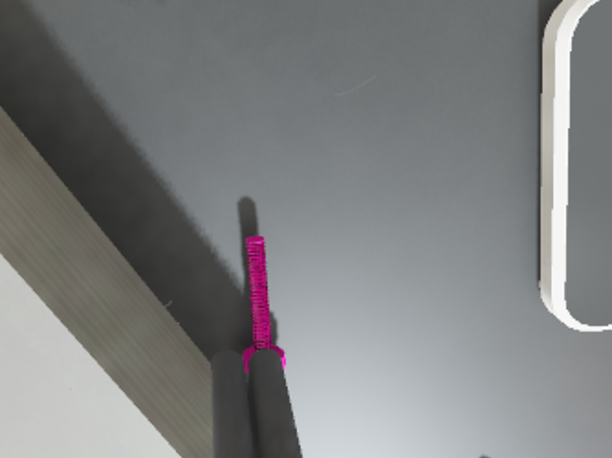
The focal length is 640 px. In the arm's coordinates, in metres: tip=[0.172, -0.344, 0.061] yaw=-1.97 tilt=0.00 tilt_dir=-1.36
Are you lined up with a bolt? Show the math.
Bolt: at (259, 301)
Spot straight below the gripper: (231, 263)
Gap right in the image ≈ 0.005 m
Gap up in the image ≈ -0.007 m
Image right, in the arm's axes = (cos(yaw), sin(yaw)) = (cos(-1.97), sin(-1.97)) = (-0.389, -0.921)
Image up, in the arm's axes = (-sin(yaw), cos(yaw)) = (0.921, -0.389)
Move = gap right × image right + gap up × image up = 0.005 × (-0.389, -0.921) + (-0.007) × (0.921, -0.389) = (-0.008, -0.002) m
Goal = tip + move = (0.172, -0.344) + (-0.008, -0.002) = (0.164, -0.346) m
Distance to move = √((-0.008)² + (-0.002)²) = 0.008 m
Lined up (within 0.02 m)? 0.008 < 0.02, so yes
